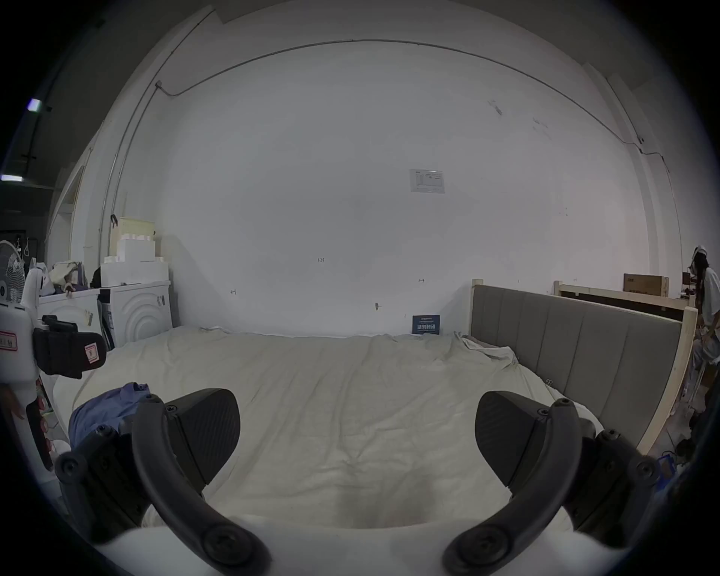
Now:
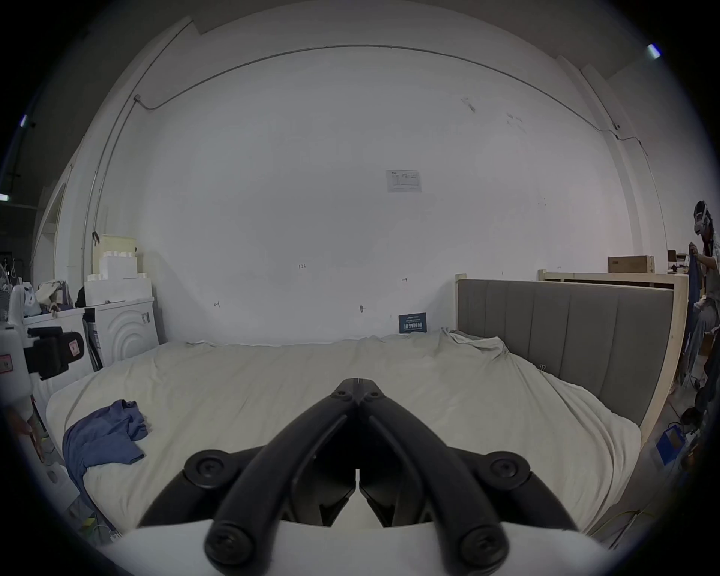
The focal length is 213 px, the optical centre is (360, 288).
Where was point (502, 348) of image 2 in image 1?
[512, 359]
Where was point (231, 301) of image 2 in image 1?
[248, 290]
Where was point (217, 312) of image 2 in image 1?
[233, 300]
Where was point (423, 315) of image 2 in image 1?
[437, 317]
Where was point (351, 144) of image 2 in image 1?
[376, 141]
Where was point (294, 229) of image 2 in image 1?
[315, 222]
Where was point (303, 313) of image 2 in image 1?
[319, 306]
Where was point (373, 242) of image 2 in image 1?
[393, 240]
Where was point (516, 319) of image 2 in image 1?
[528, 331]
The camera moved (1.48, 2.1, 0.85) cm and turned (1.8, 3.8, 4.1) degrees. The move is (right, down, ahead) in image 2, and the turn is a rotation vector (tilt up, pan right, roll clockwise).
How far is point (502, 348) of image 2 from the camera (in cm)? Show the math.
Same point in image 1: (512, 359)
Lens distortion: too large to triangulate
Depth ≈ 66.6 cm
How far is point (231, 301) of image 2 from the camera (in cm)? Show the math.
Same point in image 1: (248, 290)
Lens distortion: too large to triangulate
Depth ≈ 123.2 cm
